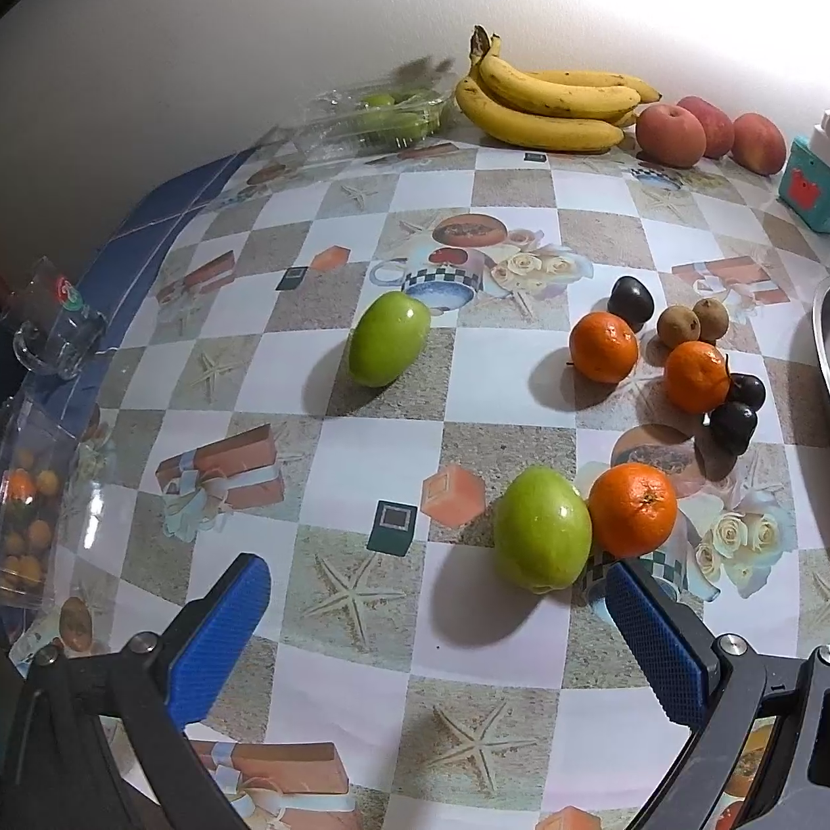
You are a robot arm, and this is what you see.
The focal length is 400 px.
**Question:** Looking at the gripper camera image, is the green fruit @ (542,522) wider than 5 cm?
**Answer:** No.

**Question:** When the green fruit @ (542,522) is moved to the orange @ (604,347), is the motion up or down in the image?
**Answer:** Up.

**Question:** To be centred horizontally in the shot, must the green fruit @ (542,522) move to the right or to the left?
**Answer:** Left.

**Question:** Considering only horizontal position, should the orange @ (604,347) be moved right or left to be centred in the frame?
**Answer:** Left.

